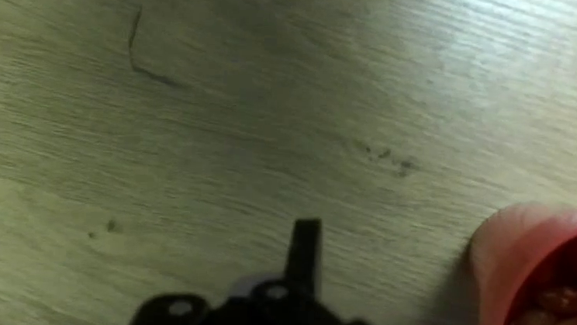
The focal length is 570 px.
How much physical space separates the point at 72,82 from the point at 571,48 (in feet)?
0.71

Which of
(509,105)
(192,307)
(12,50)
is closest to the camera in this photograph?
(192,307)

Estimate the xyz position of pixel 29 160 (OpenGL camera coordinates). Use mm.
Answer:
(-116, 1, -271)

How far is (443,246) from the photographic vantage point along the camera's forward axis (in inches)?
9.54

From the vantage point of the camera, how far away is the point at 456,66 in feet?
0.79

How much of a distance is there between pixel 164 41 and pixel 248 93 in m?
0.04

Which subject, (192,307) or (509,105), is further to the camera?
(509,105)

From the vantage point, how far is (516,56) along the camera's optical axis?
0.772 feet

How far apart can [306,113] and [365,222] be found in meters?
0.05

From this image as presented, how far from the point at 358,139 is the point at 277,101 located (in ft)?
0.13

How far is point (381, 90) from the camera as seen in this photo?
24.5 centimetres

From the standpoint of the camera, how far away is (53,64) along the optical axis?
0.27m

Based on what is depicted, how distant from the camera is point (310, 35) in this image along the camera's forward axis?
249mm

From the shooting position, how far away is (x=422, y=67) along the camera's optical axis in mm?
242

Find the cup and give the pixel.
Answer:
(516,264)

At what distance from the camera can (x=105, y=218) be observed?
26.6 cm

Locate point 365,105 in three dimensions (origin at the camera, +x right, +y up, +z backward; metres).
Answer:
(0.034, 0.024, -0.246)
